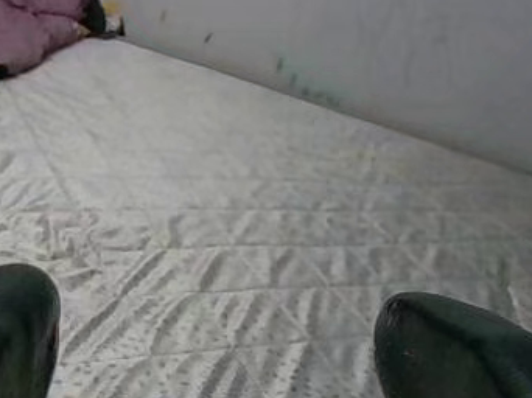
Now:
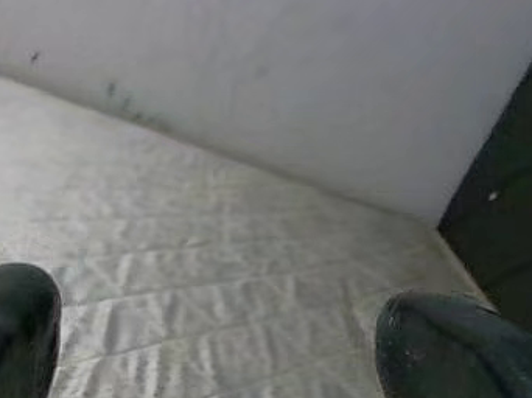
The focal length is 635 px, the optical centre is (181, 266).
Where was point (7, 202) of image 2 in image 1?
[146, 160]
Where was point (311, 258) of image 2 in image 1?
[467, 232]
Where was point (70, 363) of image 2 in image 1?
[160, 294]
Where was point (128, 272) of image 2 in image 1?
[247, 226]
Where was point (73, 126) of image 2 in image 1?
[234, 100]
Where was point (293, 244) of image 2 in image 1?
[448, 217]
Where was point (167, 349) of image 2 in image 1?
[264, 295]
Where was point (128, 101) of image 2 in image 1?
[295, 77]
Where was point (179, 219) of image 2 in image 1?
[319, 185]
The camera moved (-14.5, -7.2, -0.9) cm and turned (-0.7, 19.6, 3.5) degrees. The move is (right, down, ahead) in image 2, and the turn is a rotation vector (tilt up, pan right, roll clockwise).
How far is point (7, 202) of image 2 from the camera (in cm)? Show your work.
In image 1: (146, 160)
Lens distortion: small
With the camera's turn undone = (146, 160) rotated by (0.7, -19.6, -3.5) degrees = (-93, 152)
Disparity in x = -93 − 7 = -100 px
Pixels from centre = -93 − 181 = -274 px
Depth = (focal length × move right − pixels from centre × move ahead) ÷ disparity = (635 × (-14.5) − (-274) × (-0.9)) ÷ (-100) = (-9207.5 − 246.6) ÷ (-100) = -9454.1 ÷ (-100) = 94.5 cm
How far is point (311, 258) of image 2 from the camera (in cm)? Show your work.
In image 1: (467, 232)
Lens distortion: small
With the camera's turn undone = (467, 232) rotated by (0.7, -19.6, -3.5) degrees = (230, 218)
Disparity in x = 230 − 311 = -81 px
Pixels from centre = 230 − 181 = 49 px
Depth = (focal length × move right − pixels from centre × move ahead) ÷ disparity = (635 × (-14.5) − 49 × (-0.9)) ÷ (-81) = (-9207.5 − (-44.1)) ÷ (-81) = -9163.4 ÷ (-81) = 113.1 cm
